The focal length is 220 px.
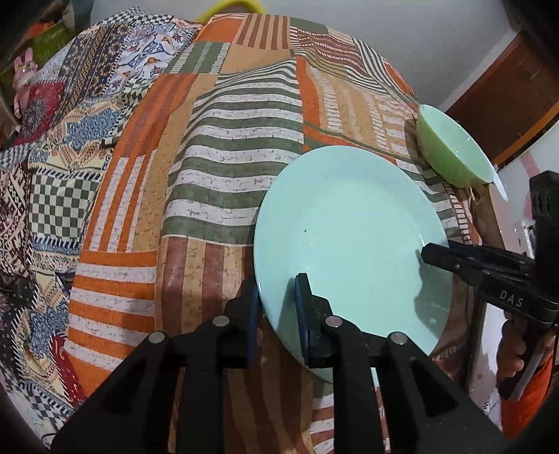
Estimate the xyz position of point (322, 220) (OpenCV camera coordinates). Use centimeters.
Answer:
(3.0, -0.4, 15.0)

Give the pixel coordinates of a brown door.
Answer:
(507, 90)

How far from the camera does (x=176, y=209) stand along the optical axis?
0.13 m

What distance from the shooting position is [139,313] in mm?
124

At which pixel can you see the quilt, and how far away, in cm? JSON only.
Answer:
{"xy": [227, 181], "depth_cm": 14.6}

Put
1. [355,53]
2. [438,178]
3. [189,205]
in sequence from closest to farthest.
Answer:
[189,205]
[438,178]
[355,53]

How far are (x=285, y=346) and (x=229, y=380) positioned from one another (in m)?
0.04

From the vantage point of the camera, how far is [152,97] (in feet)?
0.73

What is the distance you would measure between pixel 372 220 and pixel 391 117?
0.18 m

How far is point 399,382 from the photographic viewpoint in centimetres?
4.6

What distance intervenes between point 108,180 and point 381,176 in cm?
27.2

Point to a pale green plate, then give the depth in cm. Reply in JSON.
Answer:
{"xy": [349, 237], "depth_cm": 15.3}

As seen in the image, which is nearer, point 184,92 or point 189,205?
point 189,205

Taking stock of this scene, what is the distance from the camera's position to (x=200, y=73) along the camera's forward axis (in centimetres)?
26.3

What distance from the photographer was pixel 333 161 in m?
0.16

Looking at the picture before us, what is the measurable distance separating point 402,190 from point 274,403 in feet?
0.65

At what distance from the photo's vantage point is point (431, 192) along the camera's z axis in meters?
0.21

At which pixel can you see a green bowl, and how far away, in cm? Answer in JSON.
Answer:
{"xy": [450, 150], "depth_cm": 17.3}

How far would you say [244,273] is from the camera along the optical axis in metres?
0.13

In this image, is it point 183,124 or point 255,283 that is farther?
point 183,124

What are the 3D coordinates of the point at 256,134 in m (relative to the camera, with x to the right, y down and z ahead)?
(-0.020, -0.075, 0.164)
